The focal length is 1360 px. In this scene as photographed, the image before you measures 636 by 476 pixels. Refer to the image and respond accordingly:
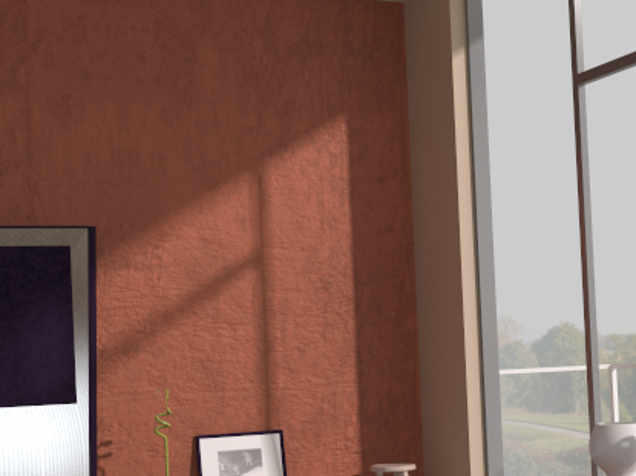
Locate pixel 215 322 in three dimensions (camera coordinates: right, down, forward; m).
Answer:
(-0.52, 0.43, 7.05)

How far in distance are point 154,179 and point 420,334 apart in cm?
166

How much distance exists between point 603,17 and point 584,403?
6.80 meters

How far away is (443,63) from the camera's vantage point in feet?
23.3

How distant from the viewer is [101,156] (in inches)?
273

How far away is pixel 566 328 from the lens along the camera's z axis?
23.5 metres

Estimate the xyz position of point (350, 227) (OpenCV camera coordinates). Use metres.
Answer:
(0.18, -0.06, 7.36)

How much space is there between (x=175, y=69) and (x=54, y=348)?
1.64m

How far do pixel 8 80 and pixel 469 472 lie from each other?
2994 millimetres

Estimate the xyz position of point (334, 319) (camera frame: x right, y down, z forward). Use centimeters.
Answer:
(9, 43, 728)

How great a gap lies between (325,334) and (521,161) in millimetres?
17247

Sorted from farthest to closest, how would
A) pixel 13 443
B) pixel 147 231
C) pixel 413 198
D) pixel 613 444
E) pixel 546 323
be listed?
pixel 546 323
pixel 413 198
pixel 147 231
pixel 13 443
pixel 613 444

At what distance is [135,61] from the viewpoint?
7045mm

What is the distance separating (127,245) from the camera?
6940 mm

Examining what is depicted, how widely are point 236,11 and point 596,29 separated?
1750 cm

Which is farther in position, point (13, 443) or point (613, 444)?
point (13, 443)

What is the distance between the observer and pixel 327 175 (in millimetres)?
7340

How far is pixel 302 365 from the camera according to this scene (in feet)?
23.6

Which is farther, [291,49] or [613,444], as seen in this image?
[291,49]

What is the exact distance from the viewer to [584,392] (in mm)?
23358

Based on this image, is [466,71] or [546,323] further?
[546,323]

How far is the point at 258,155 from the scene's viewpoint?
722cm

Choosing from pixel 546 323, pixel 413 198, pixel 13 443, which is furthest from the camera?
pixel 546 323
